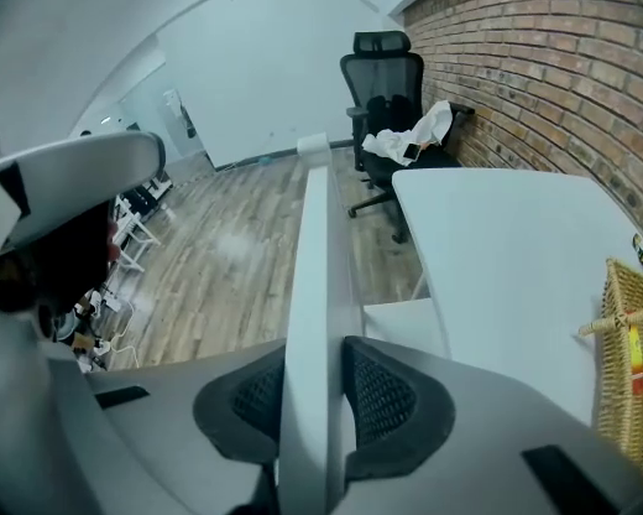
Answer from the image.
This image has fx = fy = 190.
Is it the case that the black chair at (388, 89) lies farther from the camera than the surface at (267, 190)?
No.
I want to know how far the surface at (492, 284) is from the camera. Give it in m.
I'd estimate 0.147 meters.
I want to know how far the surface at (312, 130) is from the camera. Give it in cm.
Around 193.6 centimeters.
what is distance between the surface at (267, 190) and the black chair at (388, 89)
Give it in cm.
I'd say 136.9 centimeters.
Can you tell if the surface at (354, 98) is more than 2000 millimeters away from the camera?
No.
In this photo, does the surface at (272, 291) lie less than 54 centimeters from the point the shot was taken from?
No.
